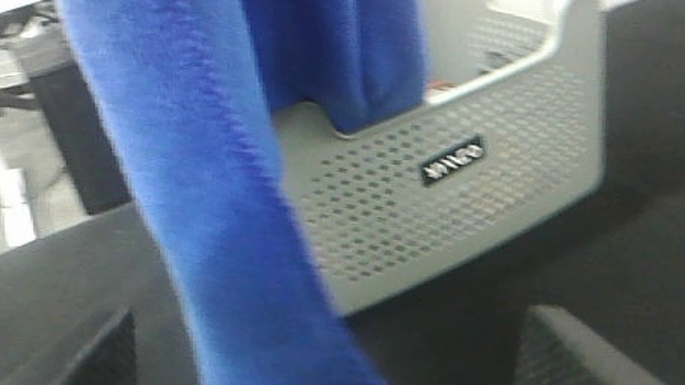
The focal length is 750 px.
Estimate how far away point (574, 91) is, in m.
0.517
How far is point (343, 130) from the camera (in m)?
0.446
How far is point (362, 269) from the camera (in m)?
0.495
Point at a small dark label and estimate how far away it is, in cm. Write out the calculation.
Pixel: (453, 162)
Edge pixels: (421, 177), (483, 145)
Size in the image = sqrt((483 - 421)^2 + (177 - 145)^2) = 70 px
True size ≈ 4.8 cm
Depth = focal length * true size / size in the image = 750 * 4.8 / 70 = 51.4 cm
